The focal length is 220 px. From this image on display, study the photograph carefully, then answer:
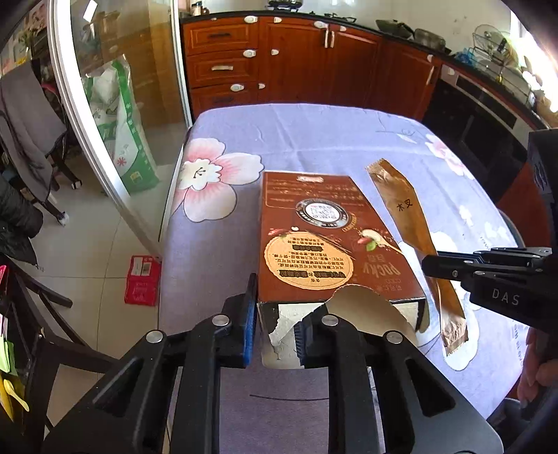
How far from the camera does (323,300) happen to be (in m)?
0.100

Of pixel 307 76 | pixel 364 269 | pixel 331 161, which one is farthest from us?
pixel 307 76

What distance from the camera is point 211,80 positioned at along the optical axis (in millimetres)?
1017

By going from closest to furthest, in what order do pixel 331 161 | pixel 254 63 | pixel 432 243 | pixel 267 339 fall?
pixel 267 339 < pixel 432 243 < pixel 331 161 < pixel 254 63

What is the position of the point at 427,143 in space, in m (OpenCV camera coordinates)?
(0.357, -0.194, 0.372)

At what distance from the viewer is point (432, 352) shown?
133 mm

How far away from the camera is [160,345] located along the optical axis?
0.062m

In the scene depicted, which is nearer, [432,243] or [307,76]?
[432,243]

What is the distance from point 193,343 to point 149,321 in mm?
686

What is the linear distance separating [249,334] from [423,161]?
0.414m

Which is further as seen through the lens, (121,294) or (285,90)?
(285,90)

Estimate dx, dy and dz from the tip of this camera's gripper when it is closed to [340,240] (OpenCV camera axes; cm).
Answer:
(4.5, -2.6, 0.5)

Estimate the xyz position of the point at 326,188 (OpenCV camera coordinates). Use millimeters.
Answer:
(51, -36, 194)

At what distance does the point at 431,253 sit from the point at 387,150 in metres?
0.241

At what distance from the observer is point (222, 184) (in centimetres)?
24.6

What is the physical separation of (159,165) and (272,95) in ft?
2.624

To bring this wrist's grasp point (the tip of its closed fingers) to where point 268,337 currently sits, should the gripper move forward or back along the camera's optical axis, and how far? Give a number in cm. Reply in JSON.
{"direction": "back", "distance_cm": 3.6}

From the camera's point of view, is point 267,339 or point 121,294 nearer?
point 267,339

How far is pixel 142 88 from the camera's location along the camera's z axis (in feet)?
2.156

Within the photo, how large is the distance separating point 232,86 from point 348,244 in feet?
4.296

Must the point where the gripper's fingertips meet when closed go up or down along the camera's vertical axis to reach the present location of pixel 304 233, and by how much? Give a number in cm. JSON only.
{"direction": "up", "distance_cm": 3.1}

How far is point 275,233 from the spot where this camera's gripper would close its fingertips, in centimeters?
3.1

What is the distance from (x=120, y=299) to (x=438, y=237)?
88.8 centimetres

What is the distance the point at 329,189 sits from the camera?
19.1 cm

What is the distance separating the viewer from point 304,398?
12.0 centimetres

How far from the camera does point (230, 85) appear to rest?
42.06 inches

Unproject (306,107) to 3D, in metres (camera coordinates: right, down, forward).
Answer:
(0.070, -0.249, 0.396)
